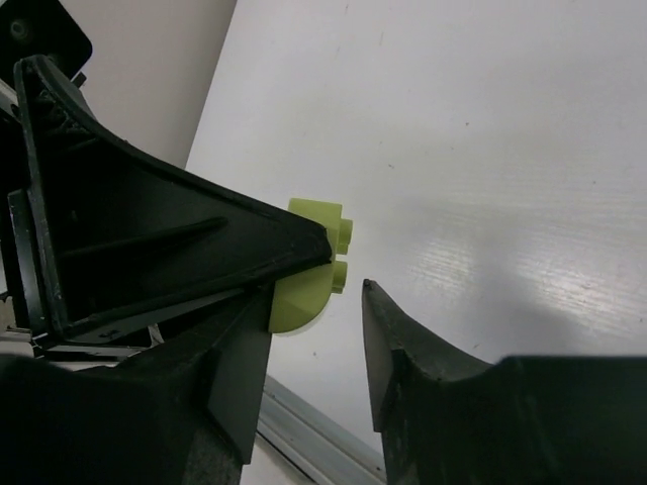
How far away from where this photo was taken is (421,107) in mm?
366

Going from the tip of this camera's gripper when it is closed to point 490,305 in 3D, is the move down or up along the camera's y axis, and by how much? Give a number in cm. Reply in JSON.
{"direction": "down", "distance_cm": 2.8}

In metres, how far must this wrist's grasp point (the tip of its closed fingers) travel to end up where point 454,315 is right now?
0.18

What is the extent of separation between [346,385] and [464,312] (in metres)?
0.13

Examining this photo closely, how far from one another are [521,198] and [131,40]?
65.6cm

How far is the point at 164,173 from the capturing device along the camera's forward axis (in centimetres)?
13.4

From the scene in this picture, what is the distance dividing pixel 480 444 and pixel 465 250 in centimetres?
28.1

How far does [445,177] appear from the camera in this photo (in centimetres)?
33.2

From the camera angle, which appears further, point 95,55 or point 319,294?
point 95,55

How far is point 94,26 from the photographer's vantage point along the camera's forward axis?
1.989ft

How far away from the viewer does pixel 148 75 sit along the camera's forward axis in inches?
26.22

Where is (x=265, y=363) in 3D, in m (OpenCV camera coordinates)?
(-0.022, 0.040, 0.128)

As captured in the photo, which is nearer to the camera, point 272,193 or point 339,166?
point 339,166

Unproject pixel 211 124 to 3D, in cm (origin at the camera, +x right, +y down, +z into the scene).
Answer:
(-19.7, -18.8, 64.5)

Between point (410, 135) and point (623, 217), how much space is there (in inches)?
7.23

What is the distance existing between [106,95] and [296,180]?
39.7 cm

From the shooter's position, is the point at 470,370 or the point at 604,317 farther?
the point at 604,317

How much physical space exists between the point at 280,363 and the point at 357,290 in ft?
0.40

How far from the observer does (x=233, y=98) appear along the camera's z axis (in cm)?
61.8

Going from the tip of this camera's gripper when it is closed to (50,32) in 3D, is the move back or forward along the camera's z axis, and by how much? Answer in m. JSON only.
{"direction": "forward", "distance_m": 0.021}

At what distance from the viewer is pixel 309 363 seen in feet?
1.27

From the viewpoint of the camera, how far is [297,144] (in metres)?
0.48

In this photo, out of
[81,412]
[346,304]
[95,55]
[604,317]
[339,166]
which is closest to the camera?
[81,412]

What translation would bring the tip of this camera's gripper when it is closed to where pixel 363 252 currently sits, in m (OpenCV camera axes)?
(0.035, -0.007, 0.225)

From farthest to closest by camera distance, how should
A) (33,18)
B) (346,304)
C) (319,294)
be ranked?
(346,304)
(33,18)
(319,294)

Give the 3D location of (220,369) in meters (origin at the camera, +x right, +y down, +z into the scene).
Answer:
(-0.022, 0.026, 0.080)

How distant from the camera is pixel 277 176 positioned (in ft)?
1.61
